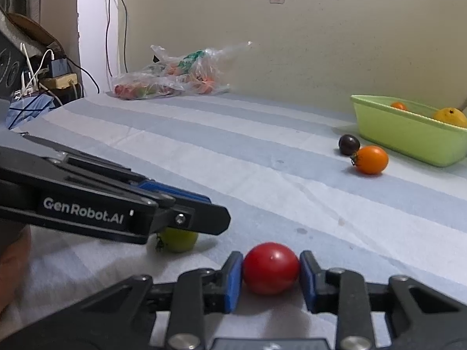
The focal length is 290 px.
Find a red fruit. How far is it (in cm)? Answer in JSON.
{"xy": [270, 266], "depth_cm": 13.0}
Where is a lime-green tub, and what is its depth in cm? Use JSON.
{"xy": [440, 144], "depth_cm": 29.0}
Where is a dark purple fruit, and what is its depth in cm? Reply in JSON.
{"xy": [349, 144], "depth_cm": 31.2}
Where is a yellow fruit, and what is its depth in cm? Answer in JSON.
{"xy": [451, 115], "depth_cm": 34.7}
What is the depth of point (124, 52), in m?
0.762
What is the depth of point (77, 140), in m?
0.354
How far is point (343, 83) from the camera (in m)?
0.511
